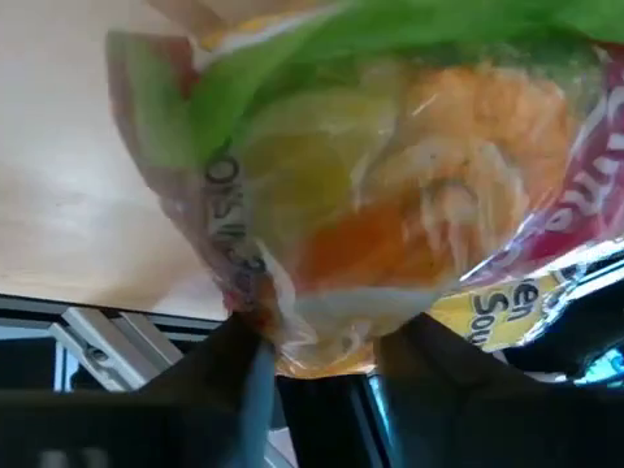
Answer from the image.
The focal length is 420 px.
Query: At what distance from the camera does the point at (362, 161) appear?
Result: about 7 centimetres
Query: Where along the depth axis is the packet seen at (380, 182), counting from the camera?
Result: about 7 centimetres
Query: i need the depth for the point at (459, 447)
Result: about 6 centimetres
Query: Please report the distance between the lens and the point at (264, 112).
Result: about 7 centimetres
